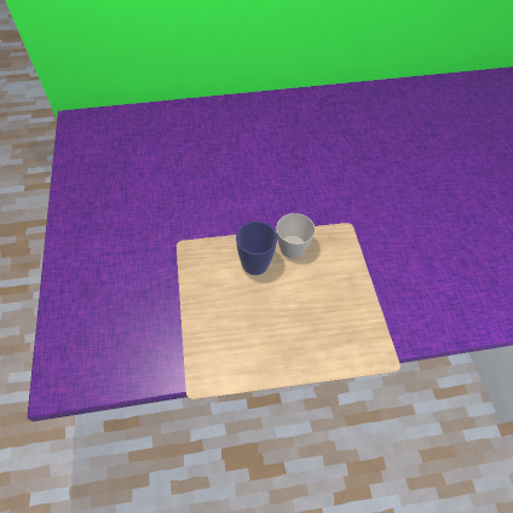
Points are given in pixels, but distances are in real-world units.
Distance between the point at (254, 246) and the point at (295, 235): 8.8 cm
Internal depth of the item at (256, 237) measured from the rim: 8.2 cm
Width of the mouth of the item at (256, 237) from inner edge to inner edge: 6.6 cm
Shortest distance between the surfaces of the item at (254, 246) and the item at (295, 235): 1.1 cm
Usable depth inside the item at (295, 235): 5.6 cm
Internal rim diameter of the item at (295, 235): 6.8 cm
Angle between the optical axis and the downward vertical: 33 degrees
